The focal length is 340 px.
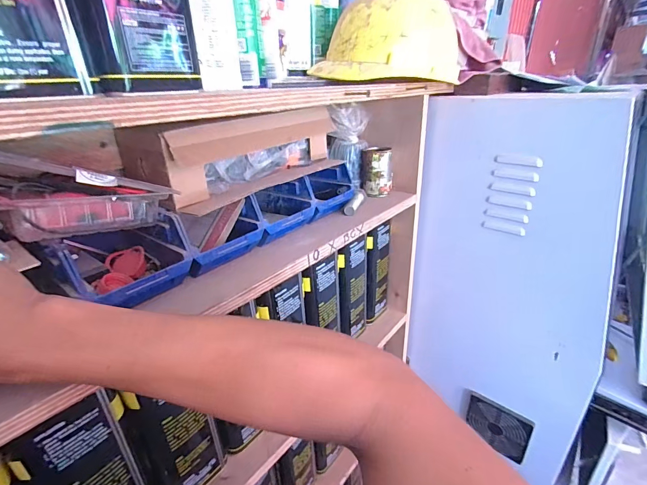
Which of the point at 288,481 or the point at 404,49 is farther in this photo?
the point at 288,481

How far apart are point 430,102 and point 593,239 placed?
0.343 metres

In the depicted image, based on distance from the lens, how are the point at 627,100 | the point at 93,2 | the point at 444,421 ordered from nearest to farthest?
the point at 444,421
the point at 93,2
the point at 627,100

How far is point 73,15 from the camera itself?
243 mm

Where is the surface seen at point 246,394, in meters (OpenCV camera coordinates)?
(-0.053, 0.104, 0.232)

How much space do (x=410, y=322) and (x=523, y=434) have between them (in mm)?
311

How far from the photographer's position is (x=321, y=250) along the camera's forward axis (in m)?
0.458

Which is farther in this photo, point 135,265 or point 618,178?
point 618,178

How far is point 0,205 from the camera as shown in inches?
10.24

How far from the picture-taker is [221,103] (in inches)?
11.58

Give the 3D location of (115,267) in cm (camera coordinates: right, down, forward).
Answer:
(-23.4, 2.8, 37.9)

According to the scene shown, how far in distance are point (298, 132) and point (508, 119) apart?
0.337m

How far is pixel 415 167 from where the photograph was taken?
2.069 feet

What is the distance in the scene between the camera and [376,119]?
0.633m

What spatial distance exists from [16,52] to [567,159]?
2.079 ft

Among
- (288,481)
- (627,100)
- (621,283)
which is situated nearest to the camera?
(627,100)

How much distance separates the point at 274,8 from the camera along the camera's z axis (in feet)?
1.674

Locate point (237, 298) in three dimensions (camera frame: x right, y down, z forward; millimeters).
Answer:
(-92, 60, 361)

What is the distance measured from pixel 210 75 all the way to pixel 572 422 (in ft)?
2.801

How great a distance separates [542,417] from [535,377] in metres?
0.088

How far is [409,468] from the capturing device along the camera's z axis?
0.621 feet

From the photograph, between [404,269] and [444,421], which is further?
[404,269]

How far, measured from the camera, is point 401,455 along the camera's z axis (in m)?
0.195
